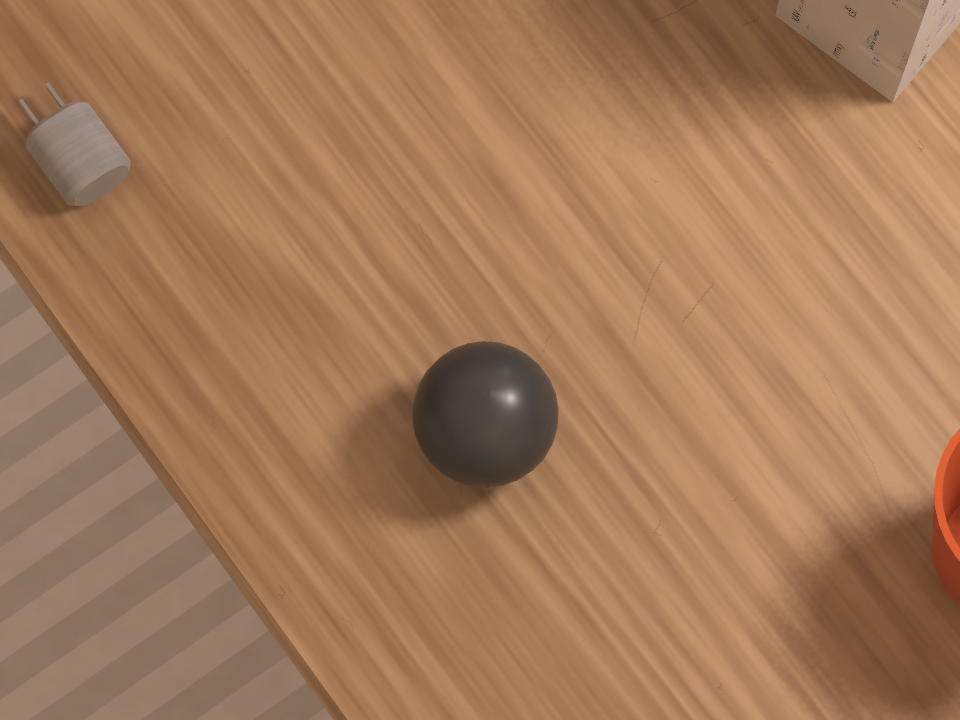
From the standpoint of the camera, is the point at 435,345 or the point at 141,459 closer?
the point at 435,345

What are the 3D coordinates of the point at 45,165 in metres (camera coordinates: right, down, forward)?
(-0.175, -0.078, 1.199)

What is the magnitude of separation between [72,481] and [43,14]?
2.913ft

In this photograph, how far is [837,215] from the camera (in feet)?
3.985

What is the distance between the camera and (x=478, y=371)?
44.65 inches

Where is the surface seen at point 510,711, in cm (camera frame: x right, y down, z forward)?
(1.2, 13.5, 114.9)

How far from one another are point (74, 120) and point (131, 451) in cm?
91.7

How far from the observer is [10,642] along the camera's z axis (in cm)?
205.5

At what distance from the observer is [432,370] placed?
114.7 cm

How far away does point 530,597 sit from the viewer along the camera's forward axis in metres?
1.164

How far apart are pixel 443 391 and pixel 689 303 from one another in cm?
12.4

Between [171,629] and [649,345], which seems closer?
[649,345]

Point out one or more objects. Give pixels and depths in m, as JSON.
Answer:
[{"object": "ball", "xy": [485, 414], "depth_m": 1.128}]

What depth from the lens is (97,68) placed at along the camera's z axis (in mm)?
1232

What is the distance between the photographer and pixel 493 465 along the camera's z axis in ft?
3.728

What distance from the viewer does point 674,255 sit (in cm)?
120.9

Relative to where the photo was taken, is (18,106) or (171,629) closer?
(18,106)

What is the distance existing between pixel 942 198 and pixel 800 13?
9.5 centimetres
